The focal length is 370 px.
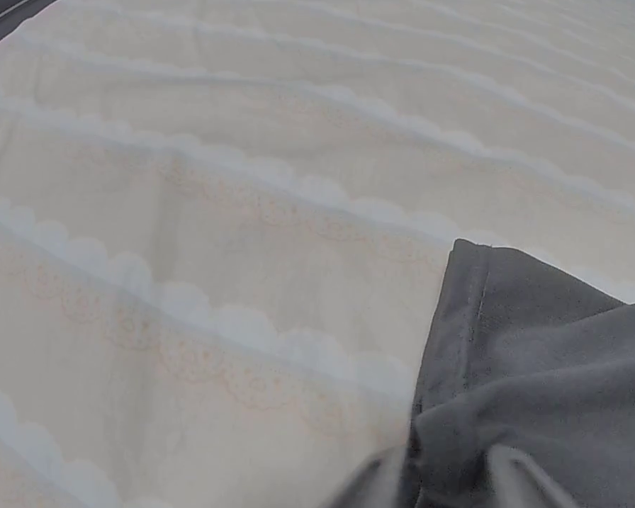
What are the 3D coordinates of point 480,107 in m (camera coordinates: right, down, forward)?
(0.108, -0.105, 0.230)

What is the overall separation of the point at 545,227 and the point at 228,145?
0.177 m

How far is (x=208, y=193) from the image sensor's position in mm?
184

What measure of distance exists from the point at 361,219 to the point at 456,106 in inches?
4.93

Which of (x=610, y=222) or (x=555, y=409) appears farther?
(x=610, y=222)

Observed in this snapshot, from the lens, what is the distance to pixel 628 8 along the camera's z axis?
0.534 meters

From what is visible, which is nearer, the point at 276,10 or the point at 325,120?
the point at 325,120

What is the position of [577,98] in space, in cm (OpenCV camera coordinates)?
(21.3, -14.0, 24.7)

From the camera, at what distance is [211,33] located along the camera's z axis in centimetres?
29.2

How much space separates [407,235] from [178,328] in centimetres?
10.5

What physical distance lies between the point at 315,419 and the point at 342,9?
14.13 inches

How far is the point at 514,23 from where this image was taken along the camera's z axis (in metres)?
0.340

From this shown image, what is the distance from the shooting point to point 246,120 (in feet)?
0.712

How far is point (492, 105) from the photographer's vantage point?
0.765 feet

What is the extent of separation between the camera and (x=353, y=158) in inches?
7.77

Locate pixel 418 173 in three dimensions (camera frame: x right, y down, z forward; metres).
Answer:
(0.053, -0.044, 0.192)

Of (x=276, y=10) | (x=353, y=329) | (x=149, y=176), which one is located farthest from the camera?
(x=276, y=10)

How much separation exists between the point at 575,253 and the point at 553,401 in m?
0.100

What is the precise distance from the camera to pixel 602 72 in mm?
285

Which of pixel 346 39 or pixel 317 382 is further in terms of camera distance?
pixel 346 39

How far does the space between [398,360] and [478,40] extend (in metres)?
0.320

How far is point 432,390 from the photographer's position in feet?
0.392

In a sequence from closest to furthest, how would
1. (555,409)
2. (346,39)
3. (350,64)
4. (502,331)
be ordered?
1. (555,409)
2. (502,331)
3. (350,64)
4. (346,39)
